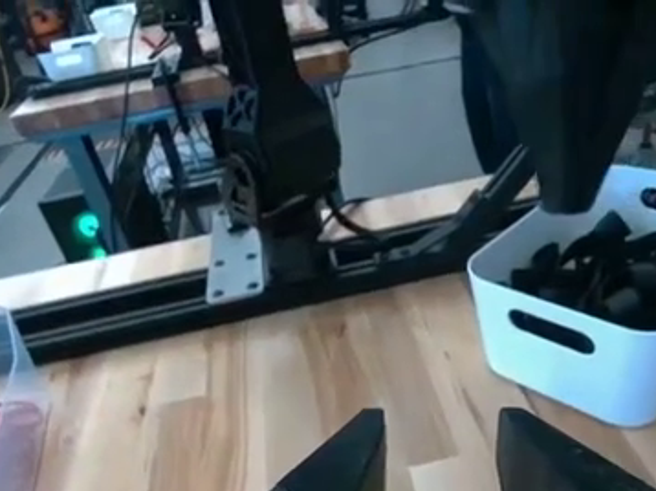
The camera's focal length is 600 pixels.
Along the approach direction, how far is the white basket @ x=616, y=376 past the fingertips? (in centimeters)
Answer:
21.4 centimeters
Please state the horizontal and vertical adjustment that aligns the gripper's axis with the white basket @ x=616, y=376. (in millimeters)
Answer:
right by 116 millimeters / down by 82 millimeters
